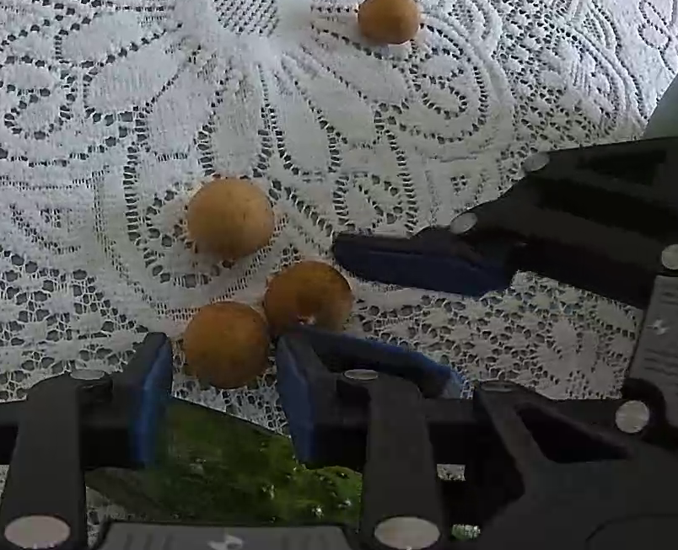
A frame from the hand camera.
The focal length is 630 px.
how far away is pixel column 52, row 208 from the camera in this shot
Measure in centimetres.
It's roughly 19.0 centimetres from the lens.
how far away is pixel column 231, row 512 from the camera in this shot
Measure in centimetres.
It's roughly 15.5 centimetres from the lens.
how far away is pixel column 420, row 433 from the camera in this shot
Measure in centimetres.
It's roughly 9.0 centimetres from the lens.
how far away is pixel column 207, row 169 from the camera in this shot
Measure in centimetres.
It's roughly 21.6 centimetres from the lens.
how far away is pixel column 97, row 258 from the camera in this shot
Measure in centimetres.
It's roughly 19.2 centimetres from the lens.
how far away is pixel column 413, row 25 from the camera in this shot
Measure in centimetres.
It's roughly 24.9 centimetres from the lens.
